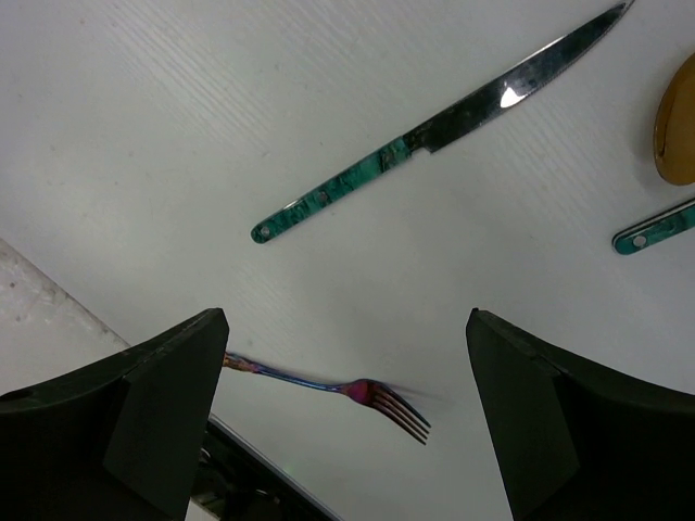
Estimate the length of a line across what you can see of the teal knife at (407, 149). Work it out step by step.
True span ≈ 22.1 cm
Endpoints: (257, 242), (614, 24)
Apparent span = √((614 − 257)² + (242 − 24)²) = 418 px
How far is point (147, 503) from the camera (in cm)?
9.2
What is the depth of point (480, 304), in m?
0.273
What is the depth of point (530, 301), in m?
0.264
